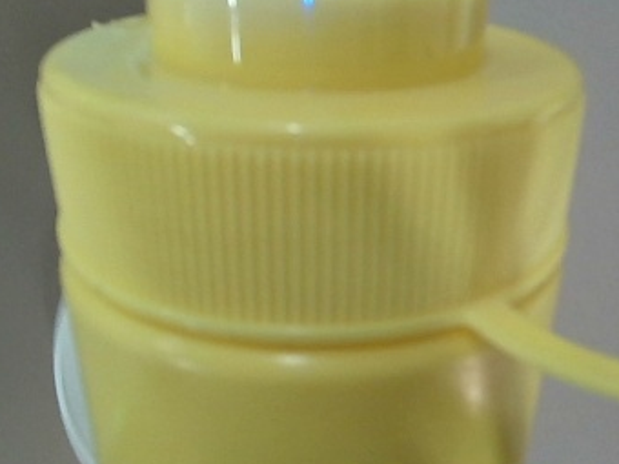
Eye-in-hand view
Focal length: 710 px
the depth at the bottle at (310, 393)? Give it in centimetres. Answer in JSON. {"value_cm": 7.2}
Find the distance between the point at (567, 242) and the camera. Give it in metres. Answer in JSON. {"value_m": 0.311}
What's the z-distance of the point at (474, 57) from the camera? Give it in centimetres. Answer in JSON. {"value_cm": 22.8}
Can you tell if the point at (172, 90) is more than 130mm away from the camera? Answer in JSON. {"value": false}
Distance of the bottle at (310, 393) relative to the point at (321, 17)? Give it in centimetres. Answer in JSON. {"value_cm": 4.7}
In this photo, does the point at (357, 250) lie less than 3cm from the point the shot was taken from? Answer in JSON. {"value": false}
